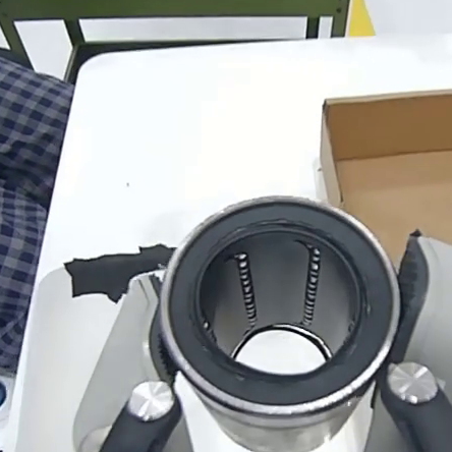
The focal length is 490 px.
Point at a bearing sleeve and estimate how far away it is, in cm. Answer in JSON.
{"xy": [274, 406], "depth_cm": 9.7}
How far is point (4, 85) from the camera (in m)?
0.573
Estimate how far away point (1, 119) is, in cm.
57.1
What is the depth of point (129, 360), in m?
0.099
